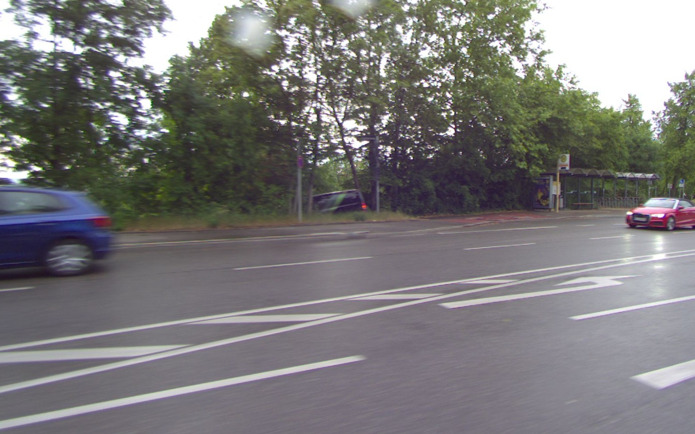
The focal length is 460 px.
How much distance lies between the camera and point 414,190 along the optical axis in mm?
25686

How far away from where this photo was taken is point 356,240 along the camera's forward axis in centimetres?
1270

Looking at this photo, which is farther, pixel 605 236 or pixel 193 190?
pixel 193 190

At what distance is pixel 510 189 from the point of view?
28.2 m

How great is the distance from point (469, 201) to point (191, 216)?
1697 centimetres

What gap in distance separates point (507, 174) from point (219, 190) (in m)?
16.5

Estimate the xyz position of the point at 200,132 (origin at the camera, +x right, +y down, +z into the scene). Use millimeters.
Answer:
(-4645, -2618, 15031)

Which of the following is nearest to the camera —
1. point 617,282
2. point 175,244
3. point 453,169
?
point 617,282

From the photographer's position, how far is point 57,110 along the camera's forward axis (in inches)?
544

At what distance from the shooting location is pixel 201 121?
15.2m

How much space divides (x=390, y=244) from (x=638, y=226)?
13.0 m

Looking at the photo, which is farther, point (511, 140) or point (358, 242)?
point (511, 140)

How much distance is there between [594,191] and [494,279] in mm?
33208

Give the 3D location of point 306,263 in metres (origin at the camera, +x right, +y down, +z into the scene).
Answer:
(-0.77, 0.86, 8.93)

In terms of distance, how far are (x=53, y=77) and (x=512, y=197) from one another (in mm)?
24101

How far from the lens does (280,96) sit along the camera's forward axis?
55.2 feet

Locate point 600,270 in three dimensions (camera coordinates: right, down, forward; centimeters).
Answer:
(490, 99, 852)

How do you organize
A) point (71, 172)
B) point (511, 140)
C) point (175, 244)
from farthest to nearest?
point (511, 140) → point (71, 172) → point (175, 244)

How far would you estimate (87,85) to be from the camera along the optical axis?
1378 centimetres

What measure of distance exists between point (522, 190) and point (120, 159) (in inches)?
932

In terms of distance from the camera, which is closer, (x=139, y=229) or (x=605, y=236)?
(x=139, y=229)

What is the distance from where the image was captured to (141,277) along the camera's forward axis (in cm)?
836

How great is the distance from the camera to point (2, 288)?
708 cm
